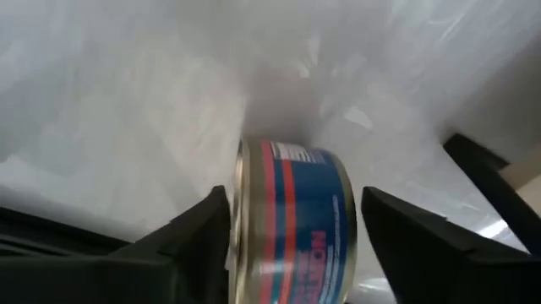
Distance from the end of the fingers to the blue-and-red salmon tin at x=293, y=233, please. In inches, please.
0.8 in
